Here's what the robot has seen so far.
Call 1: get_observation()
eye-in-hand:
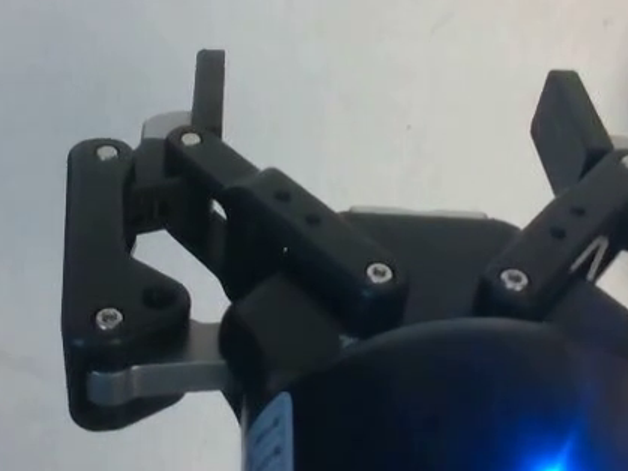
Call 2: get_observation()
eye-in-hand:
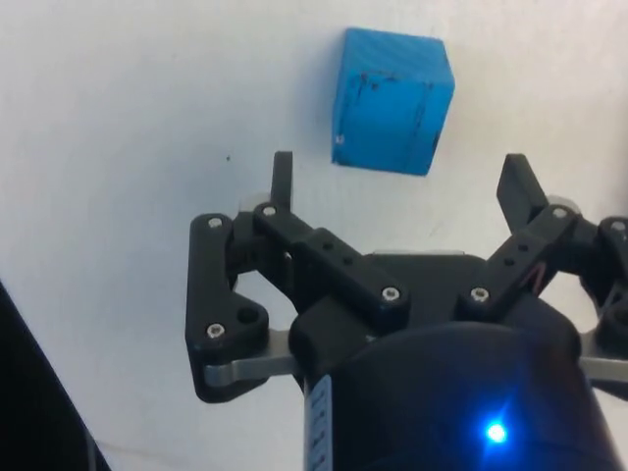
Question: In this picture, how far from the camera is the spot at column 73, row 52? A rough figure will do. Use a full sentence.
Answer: Measured from the camera, the spot at column 73, row 52 is 31 centimeters away.

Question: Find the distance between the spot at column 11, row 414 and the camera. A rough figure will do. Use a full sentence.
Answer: The estimated depth of the spot at column 11, row 414 from the camera is 54 centimeters.

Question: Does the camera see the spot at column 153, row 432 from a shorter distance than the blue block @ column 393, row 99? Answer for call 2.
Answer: no

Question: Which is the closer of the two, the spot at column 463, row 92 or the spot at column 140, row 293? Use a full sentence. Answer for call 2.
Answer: Of the spot at column 463, row 92 and the spot at column 140, row 293, the camera is closer to the spot at column 463, row 92.

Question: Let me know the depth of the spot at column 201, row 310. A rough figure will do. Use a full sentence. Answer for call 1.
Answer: The spot at column 201, row 310 appears at a camera distance of 61 centimeters.

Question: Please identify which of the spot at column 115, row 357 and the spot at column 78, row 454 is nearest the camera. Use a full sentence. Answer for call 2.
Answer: Of the spot at column 115, row 357 and the spot at column 78, row 454, the camera is closer to the spot at column 115, row 357.

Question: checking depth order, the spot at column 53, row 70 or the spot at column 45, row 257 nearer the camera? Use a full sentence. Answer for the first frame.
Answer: Of the two, the spot at column 53, row 70 and the spot at column 45, row 257, the one nearest the camera is the spot at column 53, row 70.

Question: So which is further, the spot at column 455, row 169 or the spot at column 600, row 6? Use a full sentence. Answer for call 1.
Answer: Between the spot at column 455, row 169 and the spot at column 600, row 6, the object deeper in the scene is the spot at column 455, row 169.

